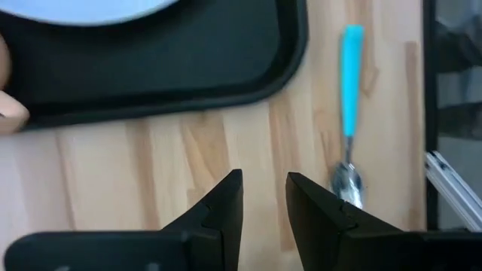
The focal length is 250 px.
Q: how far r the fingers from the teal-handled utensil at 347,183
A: Estimated at 0.188 m.
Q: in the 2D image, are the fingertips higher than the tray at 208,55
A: No.
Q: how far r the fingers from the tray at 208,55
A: Estimated at 0.154 m.
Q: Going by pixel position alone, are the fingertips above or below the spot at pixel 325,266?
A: In the image, the fingertips are above the spot at pixel 325,266.
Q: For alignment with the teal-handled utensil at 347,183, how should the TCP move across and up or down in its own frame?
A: The gripper should go 0.102 m to the right and 0.081 m down.
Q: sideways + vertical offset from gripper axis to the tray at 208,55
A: The in-plane displacement from the gripper axis to the tray at 208,55 amounts to 0.043 m to the left and 0.050 m up.
